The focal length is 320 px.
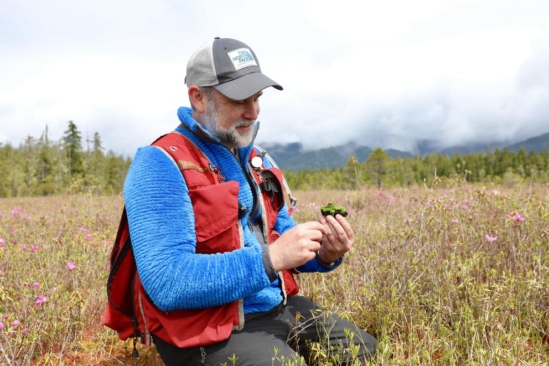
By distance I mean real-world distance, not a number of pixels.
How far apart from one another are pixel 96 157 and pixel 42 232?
228 ft

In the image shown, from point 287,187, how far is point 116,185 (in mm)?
67488

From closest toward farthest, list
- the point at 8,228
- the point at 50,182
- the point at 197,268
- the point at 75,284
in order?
the point at 197,268
the point at 75,284
the point at 8,228
the point at 50,182

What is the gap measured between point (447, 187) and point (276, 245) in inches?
215

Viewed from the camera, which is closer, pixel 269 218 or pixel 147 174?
pixel 147 174

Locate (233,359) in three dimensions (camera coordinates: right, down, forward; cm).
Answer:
(-18, 80, 144)

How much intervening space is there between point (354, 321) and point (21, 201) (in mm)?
13917

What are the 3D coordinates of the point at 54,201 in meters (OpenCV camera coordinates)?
(-7.58, 0.63, 10.95)

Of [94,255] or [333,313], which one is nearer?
[333,313]

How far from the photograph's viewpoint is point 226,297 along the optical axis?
1.40m

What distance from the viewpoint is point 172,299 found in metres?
1.36

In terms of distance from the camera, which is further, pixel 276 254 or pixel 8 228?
pixel 8 228

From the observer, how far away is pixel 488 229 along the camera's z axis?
339 cm

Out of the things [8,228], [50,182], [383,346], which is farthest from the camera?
[50,182]

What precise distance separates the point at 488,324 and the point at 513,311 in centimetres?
64

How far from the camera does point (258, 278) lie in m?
1.39

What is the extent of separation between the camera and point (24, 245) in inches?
135

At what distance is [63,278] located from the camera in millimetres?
3135

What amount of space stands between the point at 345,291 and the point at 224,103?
180cm

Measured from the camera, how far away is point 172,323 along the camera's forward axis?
145cm

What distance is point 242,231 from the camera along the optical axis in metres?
1.63

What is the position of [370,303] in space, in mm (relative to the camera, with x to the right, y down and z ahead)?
(734, 923, 2430)

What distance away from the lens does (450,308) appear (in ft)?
7.29
